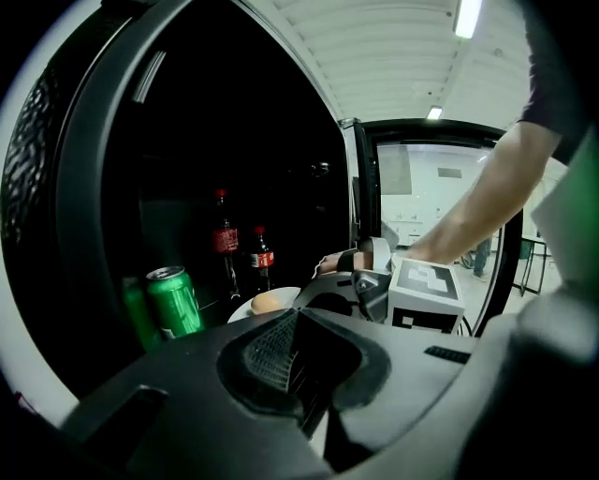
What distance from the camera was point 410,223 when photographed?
9.863 ft

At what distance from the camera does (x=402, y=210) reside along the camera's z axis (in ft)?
10.505

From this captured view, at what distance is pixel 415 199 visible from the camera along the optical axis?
3.020m

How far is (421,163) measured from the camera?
2.772 metres

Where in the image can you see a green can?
[173,300]

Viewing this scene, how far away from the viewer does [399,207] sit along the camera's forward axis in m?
3.245

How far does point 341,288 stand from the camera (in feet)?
0.455

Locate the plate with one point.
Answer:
[246, 307]

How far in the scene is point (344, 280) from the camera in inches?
5.41
